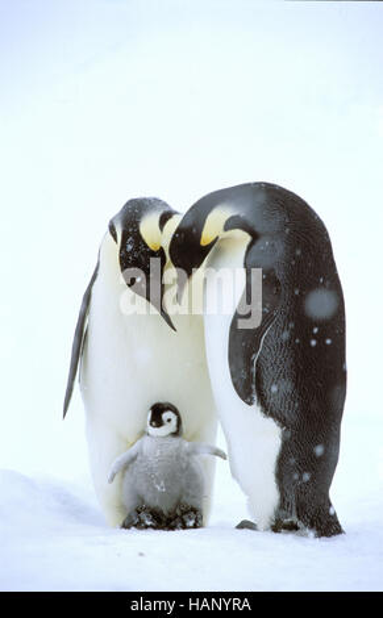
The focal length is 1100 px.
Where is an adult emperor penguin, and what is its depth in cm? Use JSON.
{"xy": [273, 349], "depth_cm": 282.8}
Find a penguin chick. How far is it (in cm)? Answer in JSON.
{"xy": [163, 475], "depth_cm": 298.8}
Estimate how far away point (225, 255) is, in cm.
291.0
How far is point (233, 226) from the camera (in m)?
2.873
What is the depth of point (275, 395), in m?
2.818
